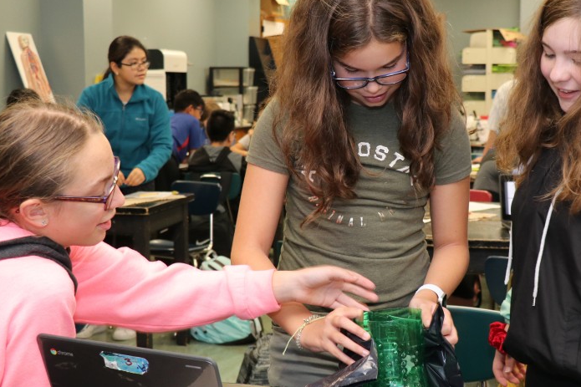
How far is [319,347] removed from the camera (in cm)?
140

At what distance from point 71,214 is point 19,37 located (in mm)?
5431

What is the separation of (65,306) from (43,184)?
0.20 m

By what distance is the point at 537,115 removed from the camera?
1.55m

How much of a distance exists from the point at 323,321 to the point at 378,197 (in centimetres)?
33

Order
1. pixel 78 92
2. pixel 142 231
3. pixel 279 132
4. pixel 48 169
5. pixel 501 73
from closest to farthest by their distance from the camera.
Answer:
pixel 48 169
pixel 279 132
pixel 142 231
pixel 78 92
pixel 501 73

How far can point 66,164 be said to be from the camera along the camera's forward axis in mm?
1317

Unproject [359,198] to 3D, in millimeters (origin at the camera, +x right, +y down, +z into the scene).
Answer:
(132, 10, 1589)

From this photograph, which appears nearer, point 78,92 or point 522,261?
point 522,261

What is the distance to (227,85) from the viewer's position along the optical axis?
975 centimetres

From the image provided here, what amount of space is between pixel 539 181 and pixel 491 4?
1066 cm

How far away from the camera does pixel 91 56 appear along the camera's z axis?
21.9ft

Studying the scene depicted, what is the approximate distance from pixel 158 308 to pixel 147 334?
2.58 m

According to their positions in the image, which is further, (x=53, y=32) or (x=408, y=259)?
(x=53, y=32)

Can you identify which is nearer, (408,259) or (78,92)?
(408,259)

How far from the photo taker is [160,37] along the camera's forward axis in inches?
345

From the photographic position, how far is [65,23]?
6.61m

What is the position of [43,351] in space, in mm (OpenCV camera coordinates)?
(-330, 213, 1162)

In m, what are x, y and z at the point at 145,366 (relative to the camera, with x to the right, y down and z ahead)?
(-0.18, 0.22, 1.07)

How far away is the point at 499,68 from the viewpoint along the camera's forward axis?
28.6 feet

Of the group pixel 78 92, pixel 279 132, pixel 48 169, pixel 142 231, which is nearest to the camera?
pixel 48 169

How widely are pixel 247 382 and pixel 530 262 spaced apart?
3.91ft

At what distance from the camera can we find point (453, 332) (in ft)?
4.27
